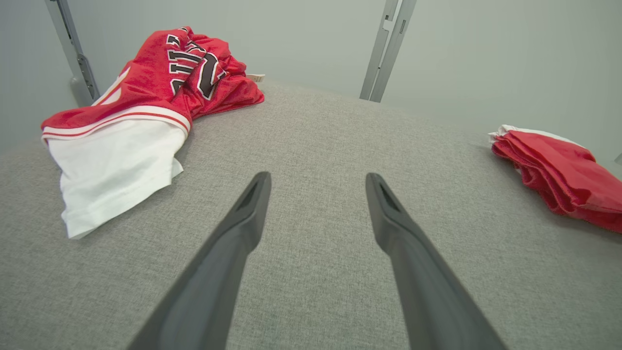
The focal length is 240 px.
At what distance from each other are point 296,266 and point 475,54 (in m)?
0.818

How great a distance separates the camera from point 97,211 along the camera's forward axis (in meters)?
0.173

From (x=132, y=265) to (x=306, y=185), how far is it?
0.510 feet

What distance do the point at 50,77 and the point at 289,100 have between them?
24.50 inches

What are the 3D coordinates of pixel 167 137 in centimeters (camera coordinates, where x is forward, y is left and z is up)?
(23.3, 14.2, 3.0)

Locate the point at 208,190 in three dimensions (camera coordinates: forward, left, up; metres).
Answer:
(0.222, 0.095, -0.021)

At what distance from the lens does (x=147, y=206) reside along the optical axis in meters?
0.200

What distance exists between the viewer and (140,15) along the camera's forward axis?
0.719 metres

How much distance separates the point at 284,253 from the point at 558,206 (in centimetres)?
30.5

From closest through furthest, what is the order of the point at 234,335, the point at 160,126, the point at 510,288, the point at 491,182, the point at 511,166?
the point at 234,335 → the point at 510,288 → the point at 160,126 → the point at 491,182 → the point at 511,166

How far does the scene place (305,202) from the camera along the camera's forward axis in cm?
22.6

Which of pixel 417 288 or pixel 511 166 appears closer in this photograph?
pixel 417 288

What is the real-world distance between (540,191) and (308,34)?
0.672 meters

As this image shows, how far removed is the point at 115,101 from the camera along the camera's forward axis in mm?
229

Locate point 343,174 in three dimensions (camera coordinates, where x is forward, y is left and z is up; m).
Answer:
(0.262, -0.037, -0.008)

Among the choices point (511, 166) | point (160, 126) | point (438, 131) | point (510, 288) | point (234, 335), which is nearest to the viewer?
point (234, 335)

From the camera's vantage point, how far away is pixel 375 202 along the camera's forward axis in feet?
0.299

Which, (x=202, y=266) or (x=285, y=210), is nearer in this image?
(x=202, y=266)

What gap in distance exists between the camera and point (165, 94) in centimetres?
27.1

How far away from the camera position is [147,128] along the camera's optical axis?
22.3 centimetres

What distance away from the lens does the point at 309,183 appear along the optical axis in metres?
0.246

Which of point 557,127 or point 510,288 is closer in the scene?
point 510,288

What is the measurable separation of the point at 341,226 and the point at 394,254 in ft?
0.458
